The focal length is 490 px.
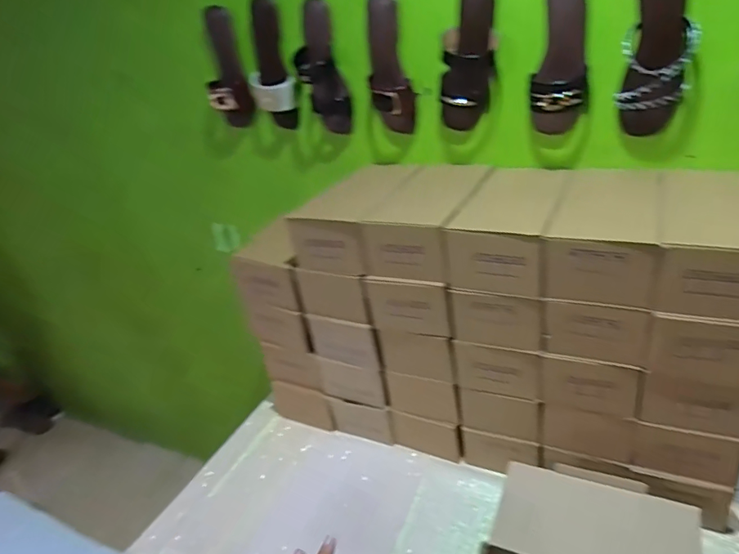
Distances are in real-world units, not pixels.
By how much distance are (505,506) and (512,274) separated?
1.146 feet

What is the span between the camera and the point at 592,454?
0.78 metres

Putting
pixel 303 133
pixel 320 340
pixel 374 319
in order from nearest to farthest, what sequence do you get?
pixel 374 319 → pixel 320 340 → pixel 303 133

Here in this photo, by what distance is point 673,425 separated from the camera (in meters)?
0.67

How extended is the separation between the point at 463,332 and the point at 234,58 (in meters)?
0.74

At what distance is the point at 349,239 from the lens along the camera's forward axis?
2.582 ft

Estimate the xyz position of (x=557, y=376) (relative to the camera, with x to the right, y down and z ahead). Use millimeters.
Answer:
(289, 152, 724)

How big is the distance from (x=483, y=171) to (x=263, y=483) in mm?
744

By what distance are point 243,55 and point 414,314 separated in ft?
2.16

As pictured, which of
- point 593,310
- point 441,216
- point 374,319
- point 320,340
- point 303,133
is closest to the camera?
point 593,310

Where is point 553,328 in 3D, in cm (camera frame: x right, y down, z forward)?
(26.9, 7.6, 68.8)

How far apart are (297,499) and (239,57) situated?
90.1 cm

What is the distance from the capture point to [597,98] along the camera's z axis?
742 millimetres

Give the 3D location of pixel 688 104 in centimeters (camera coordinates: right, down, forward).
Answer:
(48.6, -26.2, 68.6)

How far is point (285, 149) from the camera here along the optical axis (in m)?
1.13

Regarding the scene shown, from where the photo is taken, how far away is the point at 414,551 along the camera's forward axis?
0.82 meters

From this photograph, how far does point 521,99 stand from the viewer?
2.621 ft

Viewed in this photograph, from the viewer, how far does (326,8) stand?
88.7 centimetres

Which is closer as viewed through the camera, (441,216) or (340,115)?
(441,216)

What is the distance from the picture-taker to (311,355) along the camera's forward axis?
977 mm

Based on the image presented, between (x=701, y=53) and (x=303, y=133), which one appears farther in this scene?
(x=303, y=133)

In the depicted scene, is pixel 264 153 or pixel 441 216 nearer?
pixel 441 216

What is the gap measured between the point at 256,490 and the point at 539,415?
0.57 meters
